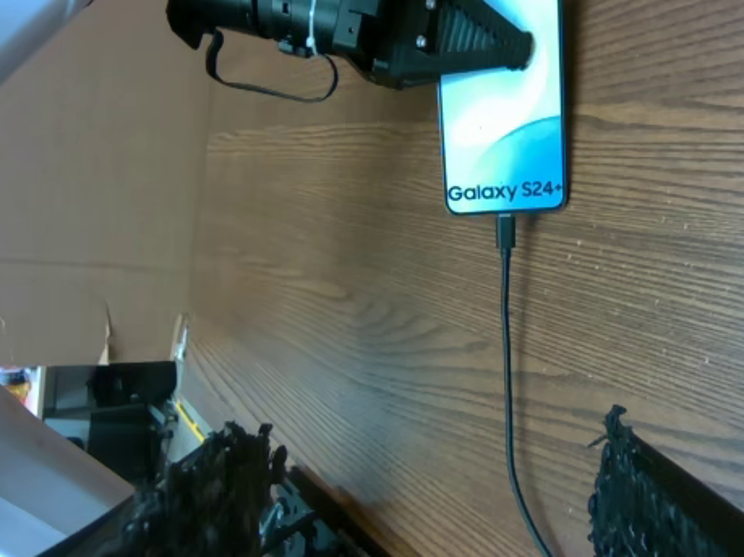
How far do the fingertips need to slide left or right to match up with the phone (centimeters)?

right by 3.7 centimeters

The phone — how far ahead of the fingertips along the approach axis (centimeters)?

25.9 centimeters

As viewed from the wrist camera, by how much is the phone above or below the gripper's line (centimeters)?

up by 2.6 centimeters

